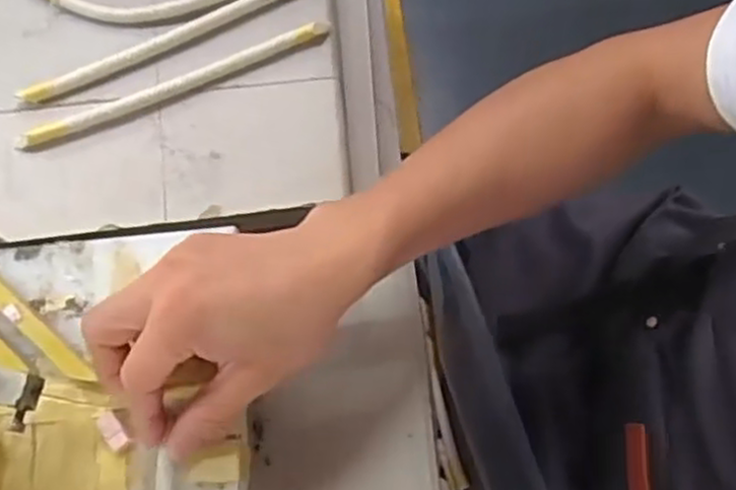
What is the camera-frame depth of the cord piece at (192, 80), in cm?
44.7
